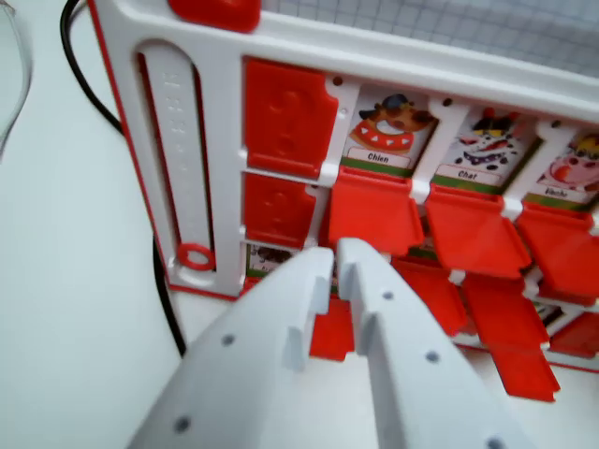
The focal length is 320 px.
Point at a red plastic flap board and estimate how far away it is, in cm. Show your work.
Pixel: (290, 108)
Edge pixels: (276, 170), (295, 66)
Size in the image = √((295 - 276)² + (170 - 66)²) = 106 px
Physical size ≈ 3.4 cm
Depth = focal length · physical size / size in the image = 320 · 3.4 / 106 = 10.3 cm
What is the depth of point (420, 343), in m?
0.06
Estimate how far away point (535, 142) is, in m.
0.10
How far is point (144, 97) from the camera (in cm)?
10.1
